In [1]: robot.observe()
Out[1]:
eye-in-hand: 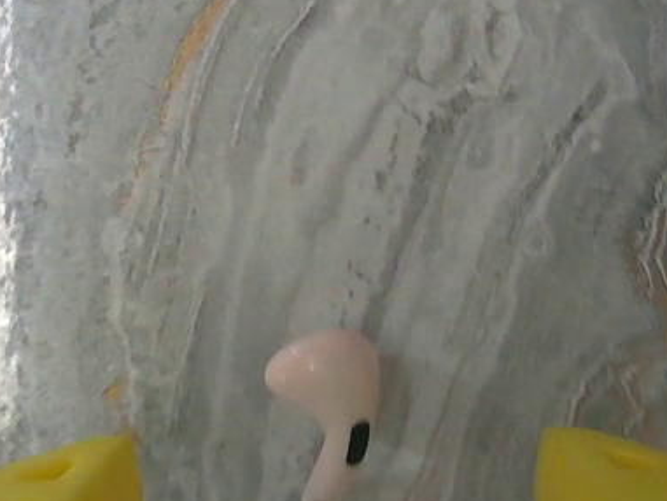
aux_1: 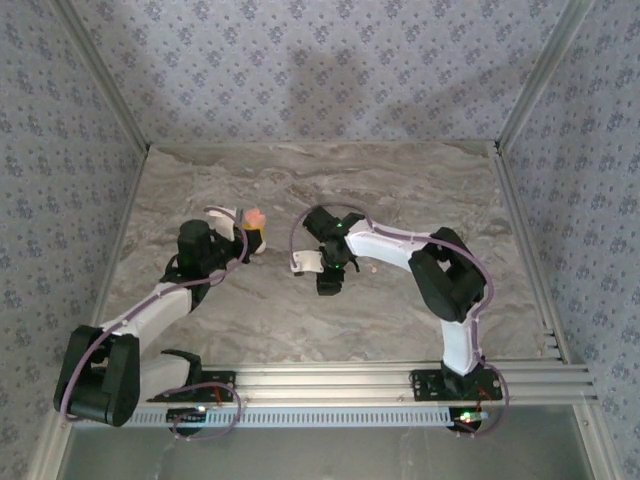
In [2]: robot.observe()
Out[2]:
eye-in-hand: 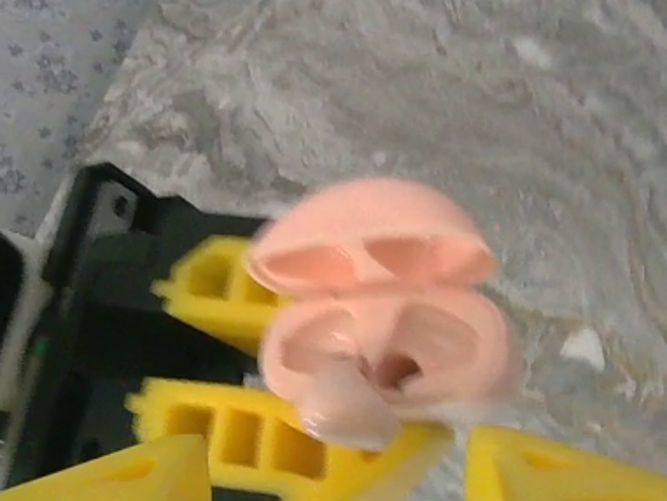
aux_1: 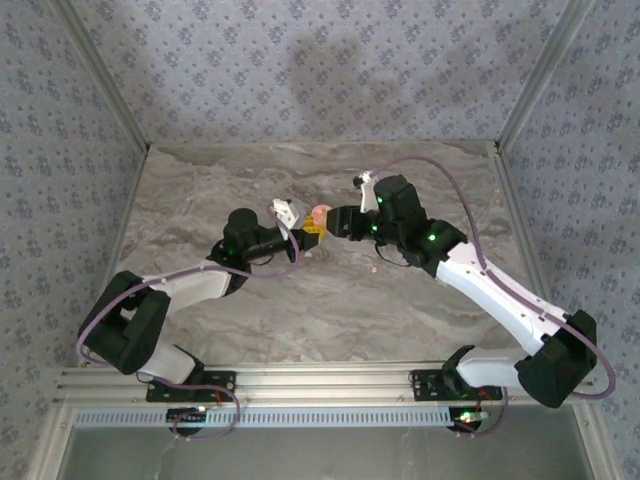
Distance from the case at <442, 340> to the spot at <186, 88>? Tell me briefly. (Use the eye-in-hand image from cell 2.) I get 0.521 m.
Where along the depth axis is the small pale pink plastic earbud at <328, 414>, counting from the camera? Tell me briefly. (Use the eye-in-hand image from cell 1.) 0.099 m.
